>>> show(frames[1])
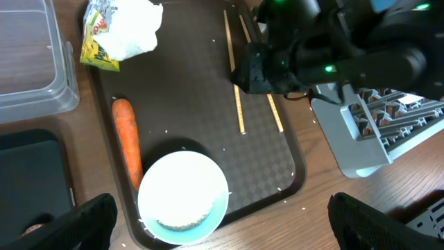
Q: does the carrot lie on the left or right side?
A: left
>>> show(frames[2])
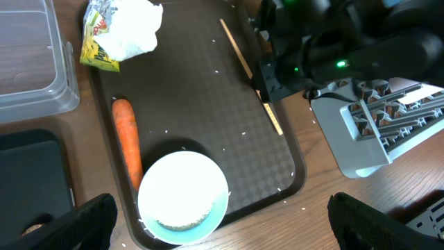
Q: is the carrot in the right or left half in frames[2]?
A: left
